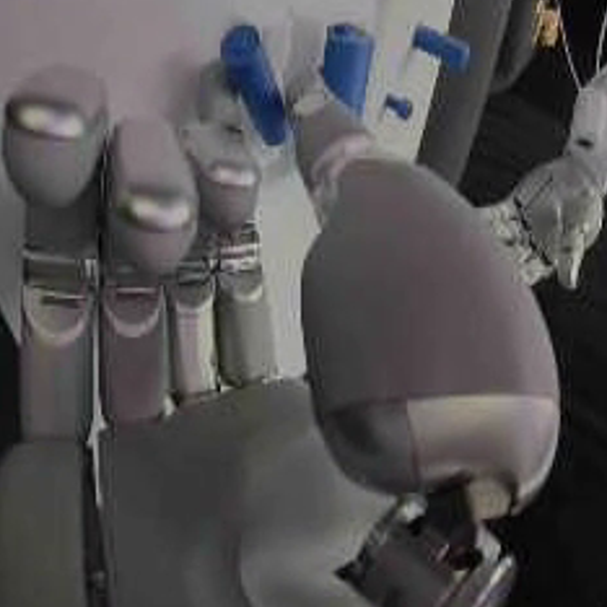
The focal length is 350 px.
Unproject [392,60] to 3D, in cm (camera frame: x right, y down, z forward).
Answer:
(6.6, -13.3, 21.4)

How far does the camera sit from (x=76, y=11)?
0.071m

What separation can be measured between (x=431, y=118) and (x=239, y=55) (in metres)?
0.329

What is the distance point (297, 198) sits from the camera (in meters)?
0.209

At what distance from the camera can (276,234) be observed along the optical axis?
210 millimetres

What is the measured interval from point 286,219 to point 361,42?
99mm

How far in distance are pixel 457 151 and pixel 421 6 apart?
40.0cm

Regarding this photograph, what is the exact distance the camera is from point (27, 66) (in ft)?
0.225

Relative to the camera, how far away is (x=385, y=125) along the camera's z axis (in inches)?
9.88

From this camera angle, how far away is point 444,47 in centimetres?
20.7

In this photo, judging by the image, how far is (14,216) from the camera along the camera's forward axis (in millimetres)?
88

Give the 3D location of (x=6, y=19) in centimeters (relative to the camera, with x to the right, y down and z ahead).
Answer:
(-8.0, -5.5, 5.7)

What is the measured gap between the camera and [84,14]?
73 mm

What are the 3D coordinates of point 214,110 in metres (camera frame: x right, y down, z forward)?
(-0.037, -0.062, 0.129)

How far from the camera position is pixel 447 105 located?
0.400m

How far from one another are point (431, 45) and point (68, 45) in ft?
0.765

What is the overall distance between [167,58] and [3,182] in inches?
2.61

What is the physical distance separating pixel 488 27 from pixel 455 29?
195 mm
